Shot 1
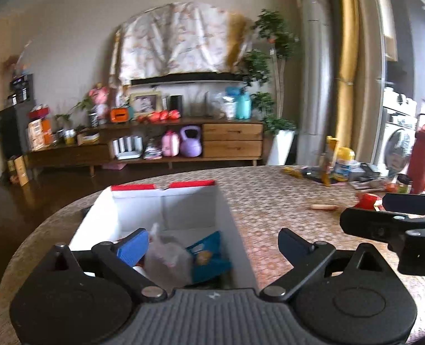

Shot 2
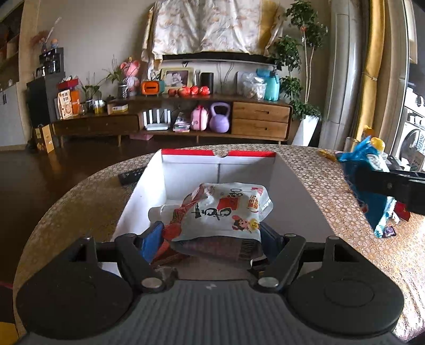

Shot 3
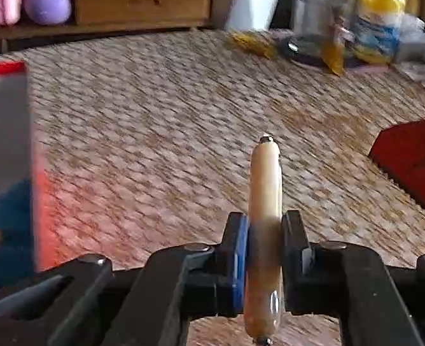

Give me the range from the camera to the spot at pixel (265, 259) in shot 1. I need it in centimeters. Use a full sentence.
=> Relative to the camera, the spot at pixel (265, 259) in shot 1 sits at a depth of 33 cm.
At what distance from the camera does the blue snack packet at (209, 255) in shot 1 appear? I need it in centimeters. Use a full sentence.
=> Judging by eye, the blue snack packet at (209, 255) in shot 1 is 29 cm from the camera.
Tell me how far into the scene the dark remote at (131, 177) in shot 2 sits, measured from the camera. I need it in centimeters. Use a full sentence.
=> The camera sees the dark remote at (131, 177) in shot 2 at a depth of 45 cm.
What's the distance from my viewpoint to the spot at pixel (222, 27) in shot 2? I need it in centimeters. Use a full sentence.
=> The distance between the lens and the spot at pixel (222, 27) in shot 2 is 137 cm.
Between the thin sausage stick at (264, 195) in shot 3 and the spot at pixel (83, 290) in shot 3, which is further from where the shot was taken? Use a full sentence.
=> As for the spot at pixel (83, 290) in shot 3 and the thin sausage stick at (264, 195) in shot 3, the farther away is the thin sausage stick at (264, 195) in shot 3.
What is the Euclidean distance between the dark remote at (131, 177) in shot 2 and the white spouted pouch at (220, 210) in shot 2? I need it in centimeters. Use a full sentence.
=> The distance from the dark remote at (131, 177) in shot 2 to the white spouted pouch at (220, 210) in shot 2 is 37 cm.
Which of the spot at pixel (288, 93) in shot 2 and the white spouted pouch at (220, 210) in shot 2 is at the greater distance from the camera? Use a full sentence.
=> Between the spot at pixel (288, 93) in shot 2 and the white spouted pouch at (220, 210) in shot 2, the one lying at greater depth is the spot at pixel (288, 93) in shot 2.
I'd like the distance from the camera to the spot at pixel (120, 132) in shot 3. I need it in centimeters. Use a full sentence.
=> The distance from the camera to the spot at pixel (120, 132) in shot 3 is 47 cm.
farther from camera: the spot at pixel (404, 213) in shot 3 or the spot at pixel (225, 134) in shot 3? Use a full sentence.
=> Of the spot at pixel (404, 213) in shot 3 and the spot at pixel (225, 134) in shot 3, the more remote from the camera is the spot at pixel (225, 134) in shot 3.
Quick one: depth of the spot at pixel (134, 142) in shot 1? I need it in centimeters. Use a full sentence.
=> The spot at pixel (134, 142) in shot 1 lies at roughly 184 cm from the camera.
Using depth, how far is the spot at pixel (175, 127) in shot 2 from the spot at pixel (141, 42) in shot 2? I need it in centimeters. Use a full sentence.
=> As the crow flies, the spot at pixel (175, 127) in shot 2 to the spot at pixel (141, 42) in shot 2 is 98 cm.
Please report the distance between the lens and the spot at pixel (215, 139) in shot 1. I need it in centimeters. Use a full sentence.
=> The distance between the camera and the spot at pixel (215, 139) in shot 1 comes out to 171 cm.
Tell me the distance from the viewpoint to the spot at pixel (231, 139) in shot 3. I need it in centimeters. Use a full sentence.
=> The camera is separated from the spot at pixel (231, 139) in shot 3 by 47 cm.
